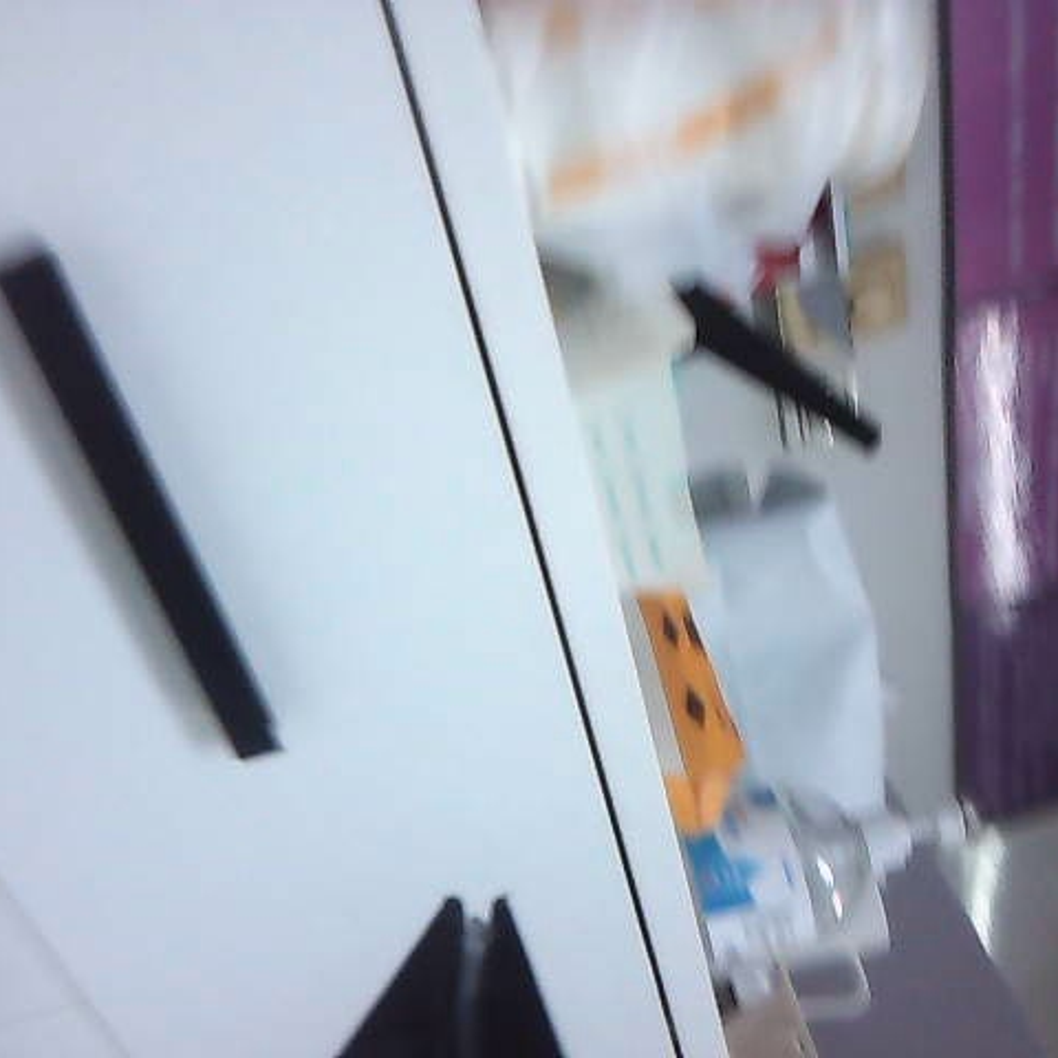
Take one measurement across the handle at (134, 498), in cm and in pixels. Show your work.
True size ≈ 14.6 cm
Opposite edges: (22, 261), (257, 755)
Size in pixels = √((257 − 22)² + (755 − 261)²) = 547 px
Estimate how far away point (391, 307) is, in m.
0.255
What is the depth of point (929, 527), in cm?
117.1
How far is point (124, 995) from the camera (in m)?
0.349
